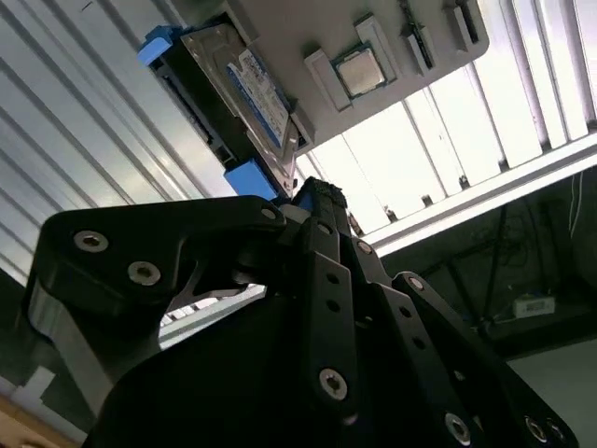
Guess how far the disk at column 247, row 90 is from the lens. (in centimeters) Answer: 23.2
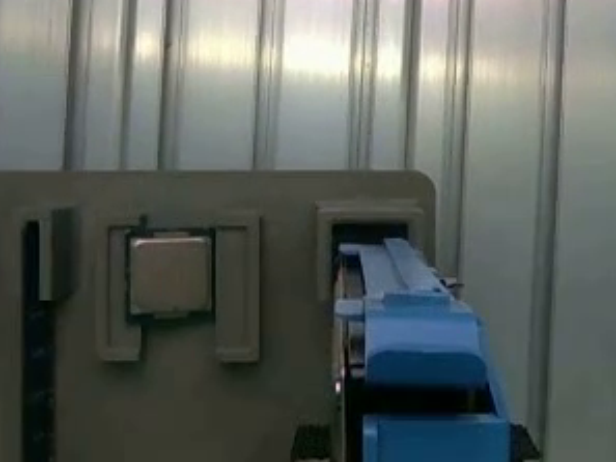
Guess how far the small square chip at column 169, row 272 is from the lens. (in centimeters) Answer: 33.4
